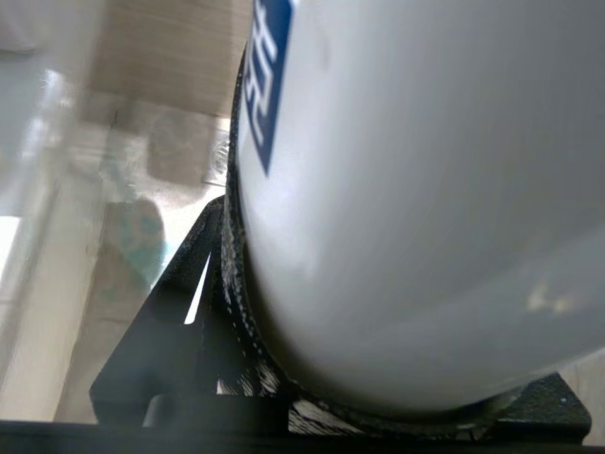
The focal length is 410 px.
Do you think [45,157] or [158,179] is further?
[158,179]

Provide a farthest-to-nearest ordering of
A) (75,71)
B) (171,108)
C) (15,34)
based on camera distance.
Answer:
(171,108)
(75,71)
(15,34)

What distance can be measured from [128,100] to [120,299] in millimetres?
348

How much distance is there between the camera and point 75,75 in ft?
0.832

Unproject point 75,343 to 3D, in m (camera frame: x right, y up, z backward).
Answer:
(-0.336, -0.172, -0.573)

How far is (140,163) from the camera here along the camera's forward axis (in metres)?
0.673

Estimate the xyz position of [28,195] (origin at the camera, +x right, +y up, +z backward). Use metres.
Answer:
(-0.156, 0.018, -0.219)

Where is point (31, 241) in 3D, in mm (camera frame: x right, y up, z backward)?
(-162, -9, -231)

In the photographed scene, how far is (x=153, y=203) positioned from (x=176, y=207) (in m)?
0.039

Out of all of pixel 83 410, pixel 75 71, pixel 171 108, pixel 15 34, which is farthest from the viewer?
pixel 171 108

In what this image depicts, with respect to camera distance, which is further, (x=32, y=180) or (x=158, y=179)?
(x=158, y=179)

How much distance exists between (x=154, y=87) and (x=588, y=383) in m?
0.972

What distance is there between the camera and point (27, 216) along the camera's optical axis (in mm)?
221

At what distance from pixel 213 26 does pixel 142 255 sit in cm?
35.7

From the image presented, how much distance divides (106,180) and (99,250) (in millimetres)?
120

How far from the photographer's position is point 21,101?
208 millimetres

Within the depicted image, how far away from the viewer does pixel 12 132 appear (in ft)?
0.665

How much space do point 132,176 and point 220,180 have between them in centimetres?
14.9

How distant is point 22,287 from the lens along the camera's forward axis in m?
0.229

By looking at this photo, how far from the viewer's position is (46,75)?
0.722ft

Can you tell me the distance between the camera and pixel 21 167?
209 millimetres

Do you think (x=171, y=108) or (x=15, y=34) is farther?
(x=171, y=108)

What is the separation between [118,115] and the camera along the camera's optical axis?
0.682 metres
